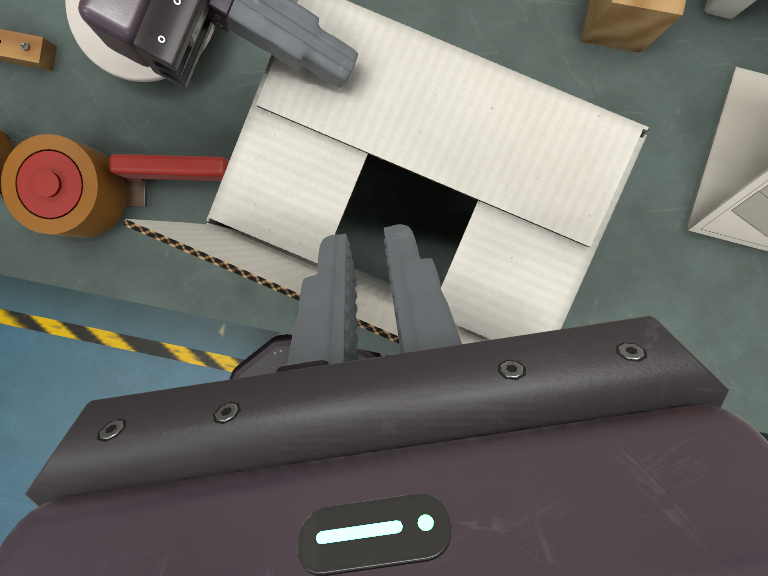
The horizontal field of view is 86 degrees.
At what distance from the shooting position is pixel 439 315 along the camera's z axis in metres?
0.11

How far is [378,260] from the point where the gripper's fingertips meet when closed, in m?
0.33

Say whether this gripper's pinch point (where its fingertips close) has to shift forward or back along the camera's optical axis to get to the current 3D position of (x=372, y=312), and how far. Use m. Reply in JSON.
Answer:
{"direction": "forward", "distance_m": 0.058}

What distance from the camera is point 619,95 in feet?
1.56

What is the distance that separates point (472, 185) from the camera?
10.76 inches

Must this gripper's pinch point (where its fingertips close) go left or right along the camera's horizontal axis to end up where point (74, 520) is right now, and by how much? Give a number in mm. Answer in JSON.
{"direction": "left", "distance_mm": 38}

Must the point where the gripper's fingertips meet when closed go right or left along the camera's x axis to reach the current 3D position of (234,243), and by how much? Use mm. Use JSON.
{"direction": "left", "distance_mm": 85}

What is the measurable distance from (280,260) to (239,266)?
0.195 ft

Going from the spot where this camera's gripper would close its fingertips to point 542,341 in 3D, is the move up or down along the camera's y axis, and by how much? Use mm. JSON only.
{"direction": "down", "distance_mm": 24}

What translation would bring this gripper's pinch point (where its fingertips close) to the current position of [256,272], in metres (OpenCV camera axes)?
(-0.057, 0.007, 0.038)

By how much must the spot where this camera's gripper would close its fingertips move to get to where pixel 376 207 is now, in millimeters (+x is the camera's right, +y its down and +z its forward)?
(-3, -82, 326)

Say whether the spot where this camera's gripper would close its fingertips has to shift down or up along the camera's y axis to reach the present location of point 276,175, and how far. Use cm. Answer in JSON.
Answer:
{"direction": "up", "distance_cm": 6.3}

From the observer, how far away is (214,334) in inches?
51.81

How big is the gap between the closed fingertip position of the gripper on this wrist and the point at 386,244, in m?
0.02

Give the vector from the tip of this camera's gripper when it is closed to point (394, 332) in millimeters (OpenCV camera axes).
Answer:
(11, 36, 35)

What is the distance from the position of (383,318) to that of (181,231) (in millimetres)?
119

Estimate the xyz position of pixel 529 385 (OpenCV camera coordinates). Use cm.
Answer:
(2.4, 1.6, 6.8)

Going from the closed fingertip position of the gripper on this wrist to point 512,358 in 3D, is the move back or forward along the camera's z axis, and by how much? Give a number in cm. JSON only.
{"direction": "back", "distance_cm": 9.0}

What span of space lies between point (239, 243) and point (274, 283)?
75 millimetres

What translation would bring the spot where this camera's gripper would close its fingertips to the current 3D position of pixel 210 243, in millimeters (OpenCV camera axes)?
(-88, -10, 58)
